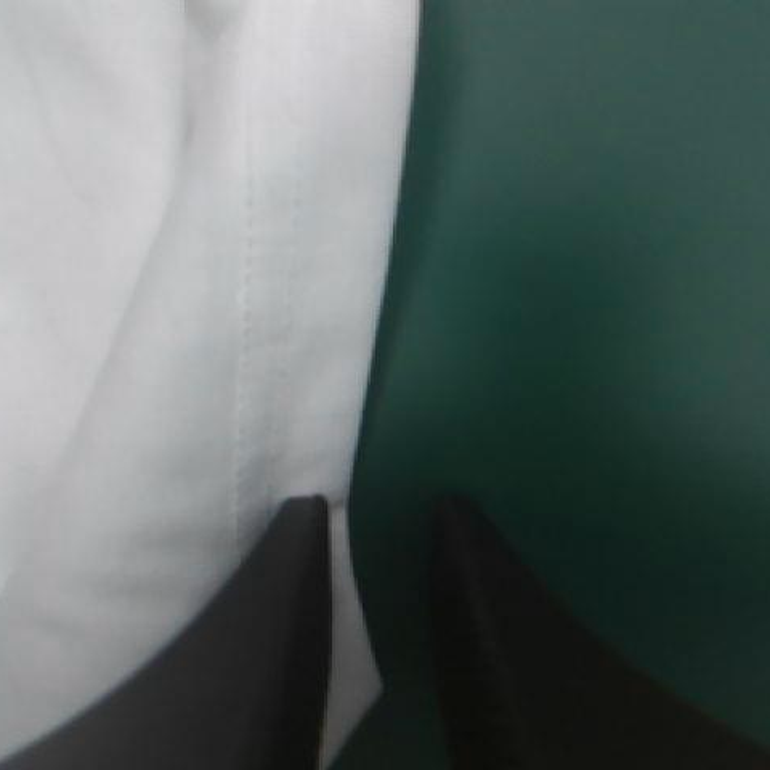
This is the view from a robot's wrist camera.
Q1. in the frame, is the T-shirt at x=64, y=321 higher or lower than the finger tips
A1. In the frame, the T-shirt at x=64, y=321 appears higher than the finger tips.

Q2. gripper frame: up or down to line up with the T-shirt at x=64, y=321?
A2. It's up in the gripper's frame.

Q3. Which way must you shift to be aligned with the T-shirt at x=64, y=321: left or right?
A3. Left, as far as I can tell.

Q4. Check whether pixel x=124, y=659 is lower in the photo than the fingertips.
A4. Yes.

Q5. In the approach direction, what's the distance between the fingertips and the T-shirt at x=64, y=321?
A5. Roughly 0.7 inches ahead of the tips.

